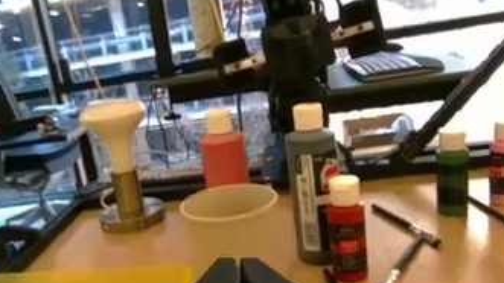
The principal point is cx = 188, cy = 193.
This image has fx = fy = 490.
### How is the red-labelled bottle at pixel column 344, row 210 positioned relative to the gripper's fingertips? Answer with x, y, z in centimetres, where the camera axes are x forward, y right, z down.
(33.7, 13.1, -0.4)

